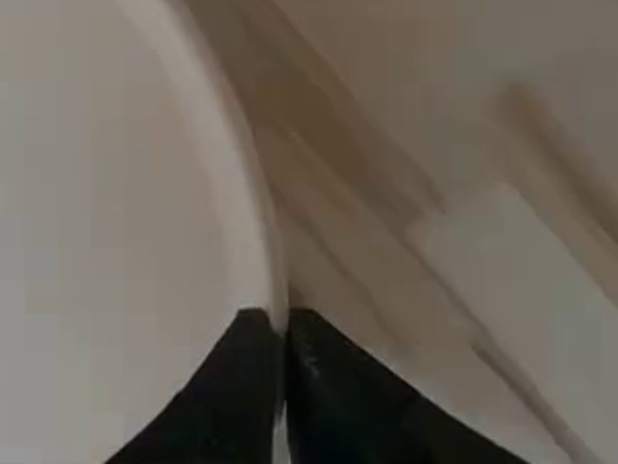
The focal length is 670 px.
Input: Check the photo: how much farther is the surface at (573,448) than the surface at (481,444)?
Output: approximately 0.198m
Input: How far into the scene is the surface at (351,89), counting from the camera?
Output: approximately 0.216m
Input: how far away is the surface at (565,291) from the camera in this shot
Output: approximately 0.230m
